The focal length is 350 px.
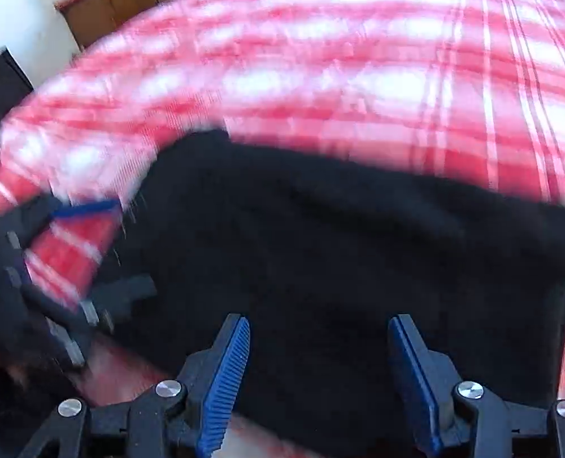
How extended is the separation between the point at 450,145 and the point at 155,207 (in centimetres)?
21.8

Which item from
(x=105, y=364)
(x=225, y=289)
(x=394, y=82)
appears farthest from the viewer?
(x=394, y=82)

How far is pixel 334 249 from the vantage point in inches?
6.92

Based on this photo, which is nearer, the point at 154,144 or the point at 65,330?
the point at 65,330

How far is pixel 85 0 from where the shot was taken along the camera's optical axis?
1.507 metres

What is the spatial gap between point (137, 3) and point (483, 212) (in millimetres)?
2234

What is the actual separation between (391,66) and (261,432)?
13.73 inches

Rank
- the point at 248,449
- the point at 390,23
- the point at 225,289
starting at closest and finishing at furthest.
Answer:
the point at 248,449 → the point at 225,289 → the point at 390,23

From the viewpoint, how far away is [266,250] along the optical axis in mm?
189

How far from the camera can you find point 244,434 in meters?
0.152

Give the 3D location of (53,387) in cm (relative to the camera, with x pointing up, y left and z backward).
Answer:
(-12.4, 18.6, -21.1)

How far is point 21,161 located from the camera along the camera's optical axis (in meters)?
0.421

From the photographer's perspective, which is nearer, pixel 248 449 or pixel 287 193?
pixel 248 449

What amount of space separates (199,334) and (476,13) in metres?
0.565

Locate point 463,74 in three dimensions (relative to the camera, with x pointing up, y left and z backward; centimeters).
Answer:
(15.9, -18.0, -29.2)

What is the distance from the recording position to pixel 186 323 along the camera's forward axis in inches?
7.14

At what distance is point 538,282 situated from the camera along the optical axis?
128mm

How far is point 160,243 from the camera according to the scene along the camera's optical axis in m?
0.217

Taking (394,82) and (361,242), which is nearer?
(361,242)

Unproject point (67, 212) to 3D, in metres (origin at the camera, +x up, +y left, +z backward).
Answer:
(0.013, 0.169, -0.234)

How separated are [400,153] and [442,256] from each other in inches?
4.09

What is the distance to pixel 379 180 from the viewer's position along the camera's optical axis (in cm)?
18.5

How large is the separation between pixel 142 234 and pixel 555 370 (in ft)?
0.830
